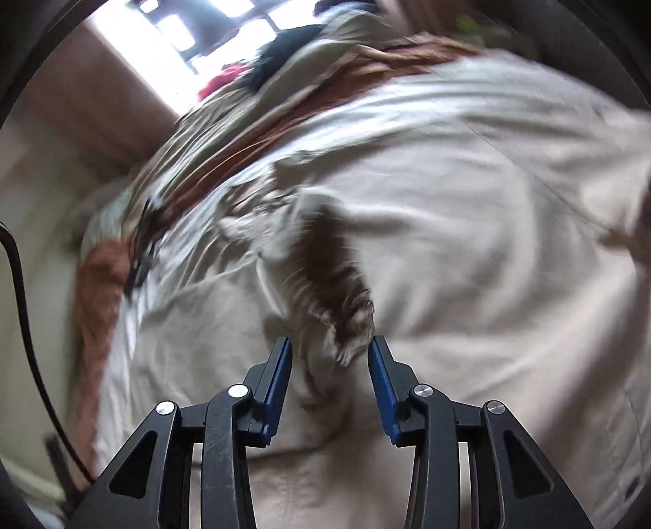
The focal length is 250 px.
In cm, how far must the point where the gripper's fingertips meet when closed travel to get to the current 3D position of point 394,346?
5.8

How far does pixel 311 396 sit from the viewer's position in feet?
0.54

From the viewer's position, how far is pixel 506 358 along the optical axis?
0.12 m

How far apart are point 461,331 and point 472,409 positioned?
0.293 ft

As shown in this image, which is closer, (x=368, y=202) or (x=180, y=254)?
(x=368, y=202)

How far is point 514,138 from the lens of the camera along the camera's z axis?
7.87 inches

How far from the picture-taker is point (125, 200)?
28.26 inches

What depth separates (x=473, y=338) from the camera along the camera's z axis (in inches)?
5.52

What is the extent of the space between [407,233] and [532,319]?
0.13 meters

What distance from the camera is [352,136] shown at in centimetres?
34.8

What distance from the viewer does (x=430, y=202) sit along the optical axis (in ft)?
0.71

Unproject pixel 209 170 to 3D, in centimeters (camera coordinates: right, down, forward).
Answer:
(-31.7, -29.2, 56.5)

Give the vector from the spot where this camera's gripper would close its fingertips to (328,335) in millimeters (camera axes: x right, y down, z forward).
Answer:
(-1, -2, 26)

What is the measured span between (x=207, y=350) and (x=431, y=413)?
25.5 centimetres

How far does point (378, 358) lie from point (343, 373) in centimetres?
6.8

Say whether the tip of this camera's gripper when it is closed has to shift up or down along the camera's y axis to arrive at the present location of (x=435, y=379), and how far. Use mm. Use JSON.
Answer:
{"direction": "down", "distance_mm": 25}

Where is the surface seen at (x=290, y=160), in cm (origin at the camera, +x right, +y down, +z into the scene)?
(-5.9, -18.3, 35.0)

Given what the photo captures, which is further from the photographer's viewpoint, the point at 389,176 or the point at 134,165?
the point at 134,165

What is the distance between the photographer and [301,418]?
16.2cm

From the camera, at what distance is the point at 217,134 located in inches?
24.67

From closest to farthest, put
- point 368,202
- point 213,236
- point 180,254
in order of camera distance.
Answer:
point 368,202, point 213,236, point 180,254

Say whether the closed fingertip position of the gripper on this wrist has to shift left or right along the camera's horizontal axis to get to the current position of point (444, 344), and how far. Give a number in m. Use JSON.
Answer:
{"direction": "right", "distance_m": 0.075}

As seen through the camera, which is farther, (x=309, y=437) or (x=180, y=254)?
(x=180, y=254)

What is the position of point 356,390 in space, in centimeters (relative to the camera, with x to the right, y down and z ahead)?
(1.8, 7.3, 15.4)

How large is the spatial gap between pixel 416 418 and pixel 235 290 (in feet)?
0.84

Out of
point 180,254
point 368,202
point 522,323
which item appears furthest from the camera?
point 180,254

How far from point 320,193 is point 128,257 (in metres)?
0.75
